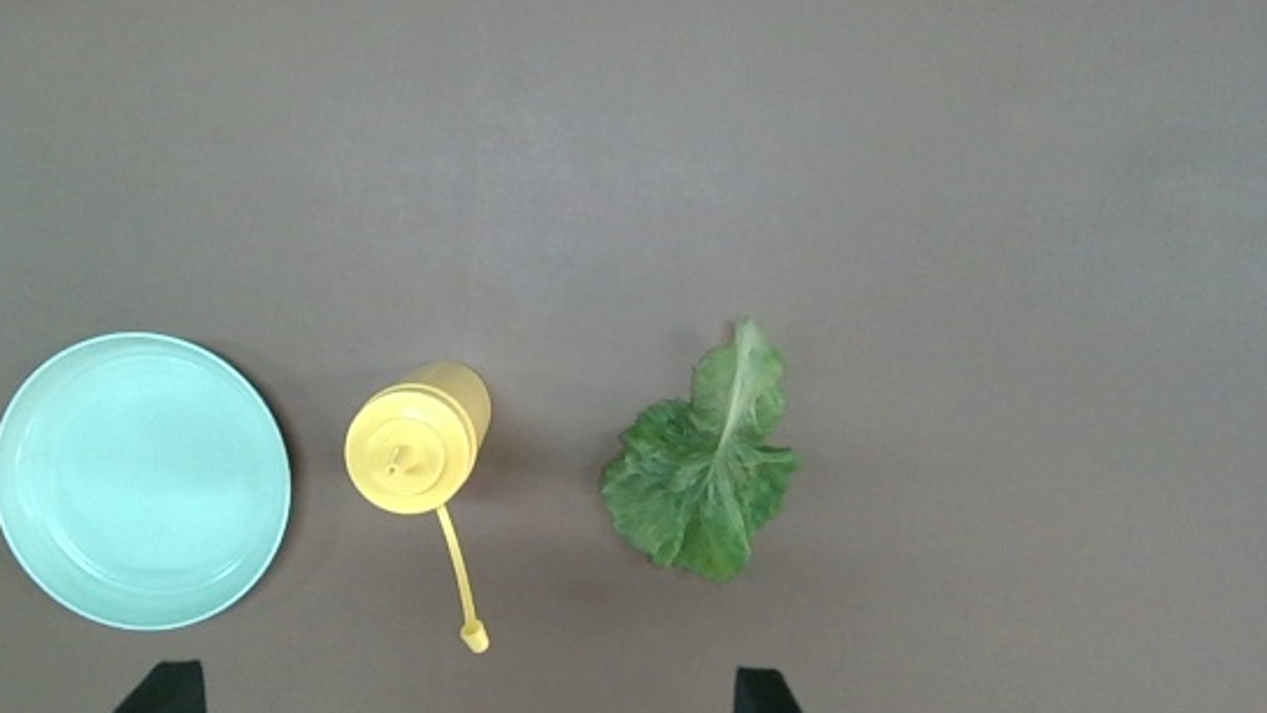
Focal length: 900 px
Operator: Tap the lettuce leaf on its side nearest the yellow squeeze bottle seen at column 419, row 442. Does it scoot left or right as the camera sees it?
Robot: Right.
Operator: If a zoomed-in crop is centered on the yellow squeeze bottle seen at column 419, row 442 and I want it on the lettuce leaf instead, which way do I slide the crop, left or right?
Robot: Right.
